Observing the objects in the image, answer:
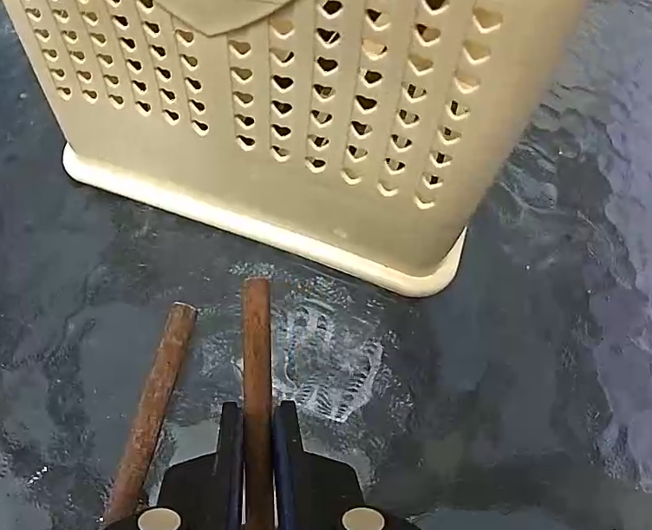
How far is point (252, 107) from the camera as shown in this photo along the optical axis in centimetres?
11.3

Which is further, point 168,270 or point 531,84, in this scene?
point 168,270

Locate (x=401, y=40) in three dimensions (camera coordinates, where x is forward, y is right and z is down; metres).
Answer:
(0.085, 0.014, -0.038)

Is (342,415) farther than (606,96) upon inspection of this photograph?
No

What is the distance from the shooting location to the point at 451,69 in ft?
0.287

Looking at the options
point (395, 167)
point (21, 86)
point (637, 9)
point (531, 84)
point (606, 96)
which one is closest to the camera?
point (531, 84)

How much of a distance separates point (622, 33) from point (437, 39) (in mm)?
264

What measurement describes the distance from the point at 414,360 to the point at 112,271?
9.3cm

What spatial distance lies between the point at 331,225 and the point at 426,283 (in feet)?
0.107

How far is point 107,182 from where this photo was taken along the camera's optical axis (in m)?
0.160

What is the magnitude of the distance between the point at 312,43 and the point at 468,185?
0.146ft

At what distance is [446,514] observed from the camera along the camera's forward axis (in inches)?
4.93

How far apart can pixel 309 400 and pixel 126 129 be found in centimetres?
8.9

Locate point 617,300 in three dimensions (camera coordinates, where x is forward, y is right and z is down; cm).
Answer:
(16.5, 10.1, 1.1)

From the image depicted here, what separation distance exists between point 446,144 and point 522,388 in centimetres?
8.0

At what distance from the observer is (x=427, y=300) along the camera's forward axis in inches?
6.16

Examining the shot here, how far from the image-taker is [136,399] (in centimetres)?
13.2

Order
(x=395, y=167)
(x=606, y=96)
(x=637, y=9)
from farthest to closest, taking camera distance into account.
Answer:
(x=637, y=9) > (x=606, y=96) > (x=395, y=167)

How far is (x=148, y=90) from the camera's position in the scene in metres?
0.119

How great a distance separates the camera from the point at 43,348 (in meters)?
0.137

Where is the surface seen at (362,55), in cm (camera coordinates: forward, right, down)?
(9.1, 0.7, -3.8)

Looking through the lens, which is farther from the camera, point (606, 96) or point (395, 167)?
point (606, 96)

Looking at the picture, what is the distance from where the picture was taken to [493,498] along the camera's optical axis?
5.06 inches
